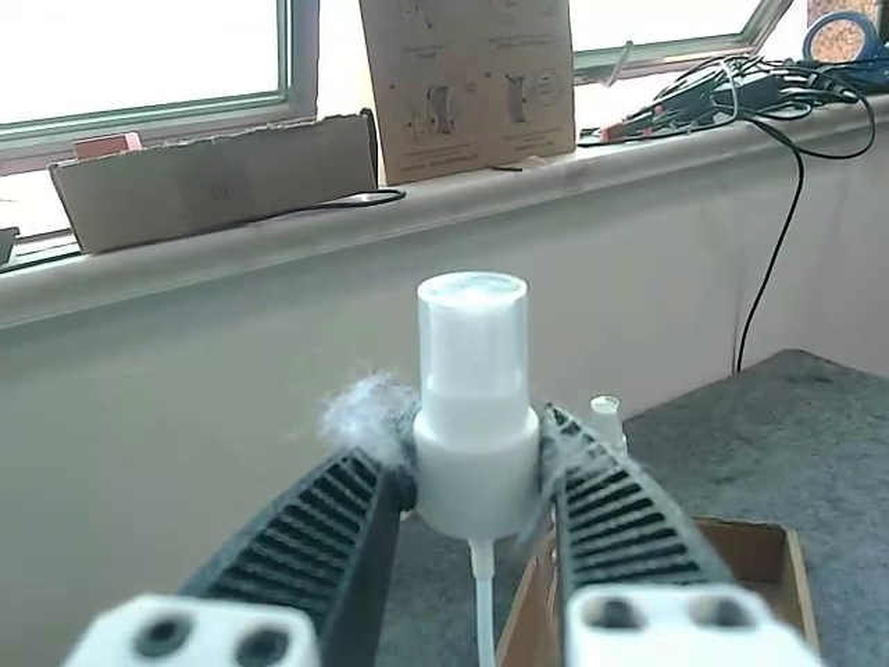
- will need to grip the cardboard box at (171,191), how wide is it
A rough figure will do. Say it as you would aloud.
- Fifty-one millimetres
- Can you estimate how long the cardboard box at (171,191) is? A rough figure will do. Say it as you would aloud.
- One hundred seventy-three millimetres
